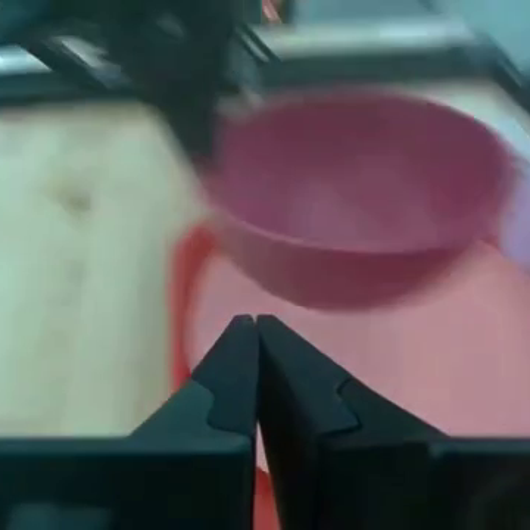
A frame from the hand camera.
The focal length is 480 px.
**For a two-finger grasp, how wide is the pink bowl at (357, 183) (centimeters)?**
The pink bowl at (357, 183) has a width of 12.5 cm.

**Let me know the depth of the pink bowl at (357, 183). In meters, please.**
Along the camera's viewing axis, the pink bowl at (357, 183) is 0.255 m out.

